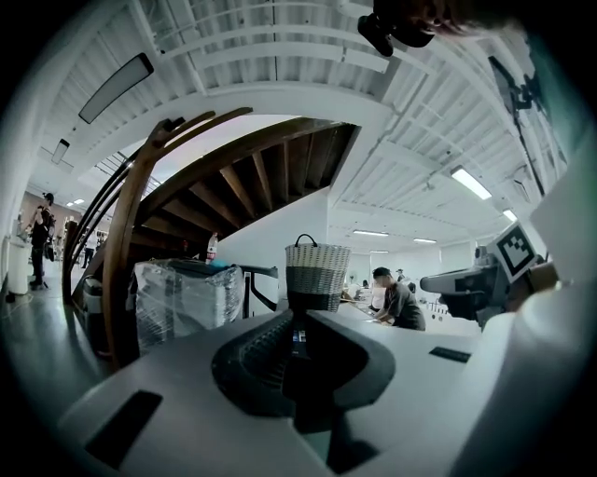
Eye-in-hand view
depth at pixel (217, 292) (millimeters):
709
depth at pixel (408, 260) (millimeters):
4539
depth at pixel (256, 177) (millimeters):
1326
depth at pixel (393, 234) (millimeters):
4237
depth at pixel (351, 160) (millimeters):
1529
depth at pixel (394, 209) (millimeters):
3006
